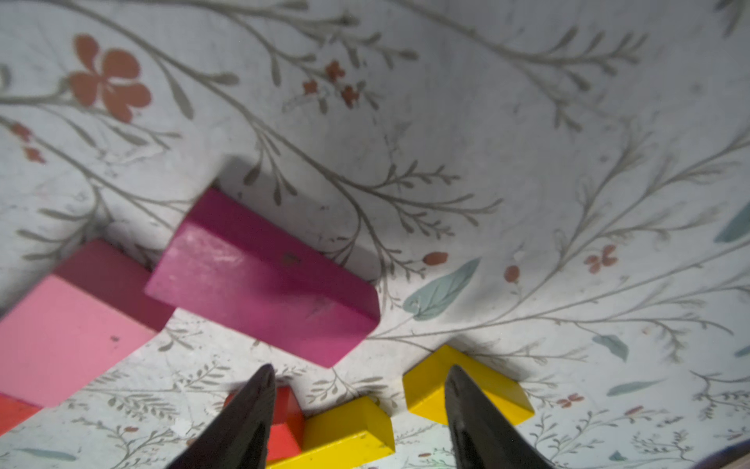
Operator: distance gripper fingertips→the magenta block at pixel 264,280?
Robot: ~5.2 cm.
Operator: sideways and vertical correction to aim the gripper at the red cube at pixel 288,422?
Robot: Left 3.3 cm, down 3.2 cm.
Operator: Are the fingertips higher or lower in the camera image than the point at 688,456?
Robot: Higher.
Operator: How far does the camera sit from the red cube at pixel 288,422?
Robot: ~11.4 cm.
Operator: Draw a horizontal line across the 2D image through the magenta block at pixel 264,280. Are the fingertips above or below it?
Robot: Below.
